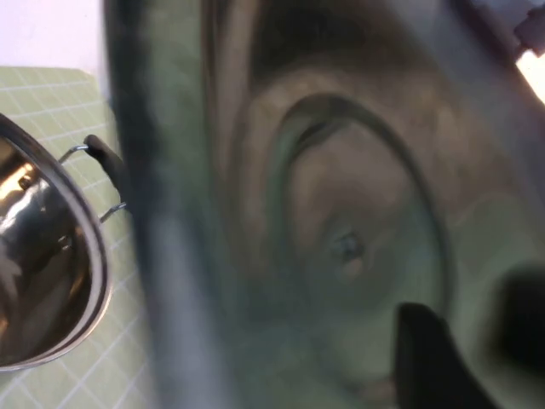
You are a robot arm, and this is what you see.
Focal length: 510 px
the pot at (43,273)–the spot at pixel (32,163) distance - 3.7 inches
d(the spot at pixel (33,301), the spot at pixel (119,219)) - 12.0 inches
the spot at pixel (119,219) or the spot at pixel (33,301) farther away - The spot at pixel (119,219)
